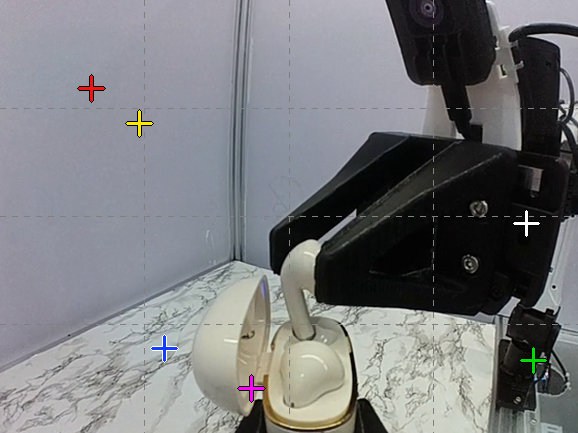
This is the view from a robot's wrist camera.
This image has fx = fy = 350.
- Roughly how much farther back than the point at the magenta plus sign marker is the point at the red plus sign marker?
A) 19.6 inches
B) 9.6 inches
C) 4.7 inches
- A
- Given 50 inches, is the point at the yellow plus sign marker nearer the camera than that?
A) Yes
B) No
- A
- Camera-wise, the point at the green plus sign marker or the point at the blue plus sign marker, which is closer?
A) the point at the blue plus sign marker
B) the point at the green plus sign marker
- B
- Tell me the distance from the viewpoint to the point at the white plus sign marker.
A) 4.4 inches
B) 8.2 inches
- A
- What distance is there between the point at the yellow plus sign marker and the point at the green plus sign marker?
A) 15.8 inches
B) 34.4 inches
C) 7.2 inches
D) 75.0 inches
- B
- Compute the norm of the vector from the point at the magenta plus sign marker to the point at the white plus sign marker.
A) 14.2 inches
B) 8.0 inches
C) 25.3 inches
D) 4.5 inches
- D
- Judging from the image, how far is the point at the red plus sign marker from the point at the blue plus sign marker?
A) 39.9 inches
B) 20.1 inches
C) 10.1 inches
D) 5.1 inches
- B
